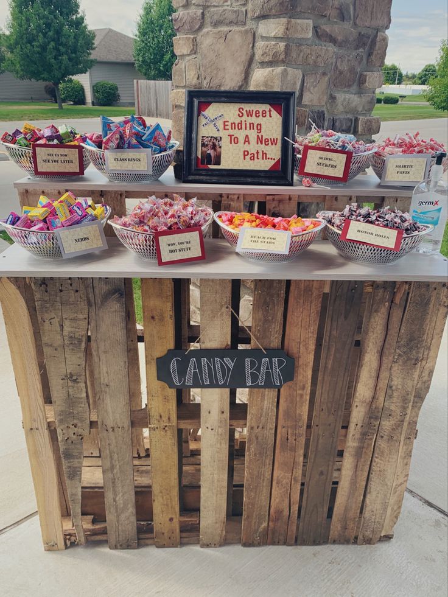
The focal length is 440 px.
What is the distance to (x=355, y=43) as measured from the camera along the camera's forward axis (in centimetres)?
223

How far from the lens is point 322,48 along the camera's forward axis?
82.1 inches

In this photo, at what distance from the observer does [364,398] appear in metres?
1.45

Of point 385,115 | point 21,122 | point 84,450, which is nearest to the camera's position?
point 84,450

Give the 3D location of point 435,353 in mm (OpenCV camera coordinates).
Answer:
(669, 175, 1397)

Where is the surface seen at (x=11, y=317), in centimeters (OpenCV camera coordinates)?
(-62, 6, 128)

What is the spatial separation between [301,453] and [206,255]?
2.47 ft

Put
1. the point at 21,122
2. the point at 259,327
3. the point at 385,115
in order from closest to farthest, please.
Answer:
the point at 259,327 < the point at 21,122 < the point at 385,115

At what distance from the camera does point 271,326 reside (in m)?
1.31

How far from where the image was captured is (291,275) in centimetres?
119

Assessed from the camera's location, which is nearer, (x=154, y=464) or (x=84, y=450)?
(x=154, y=464)

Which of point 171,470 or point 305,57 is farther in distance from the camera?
point 305,57

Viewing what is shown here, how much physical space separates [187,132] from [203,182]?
0.17 meters

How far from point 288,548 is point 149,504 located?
1.77 feet

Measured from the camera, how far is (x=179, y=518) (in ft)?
5.29

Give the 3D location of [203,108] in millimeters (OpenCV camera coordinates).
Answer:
(-70, -633, 1466)

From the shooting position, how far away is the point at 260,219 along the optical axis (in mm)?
1289

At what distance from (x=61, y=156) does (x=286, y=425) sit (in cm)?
114

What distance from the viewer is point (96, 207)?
131cm

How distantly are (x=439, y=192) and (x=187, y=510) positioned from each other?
4.74ft

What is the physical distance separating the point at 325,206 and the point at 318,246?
0.60ft

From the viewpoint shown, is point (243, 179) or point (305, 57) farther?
point (305, 57)

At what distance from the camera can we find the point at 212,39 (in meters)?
2.20
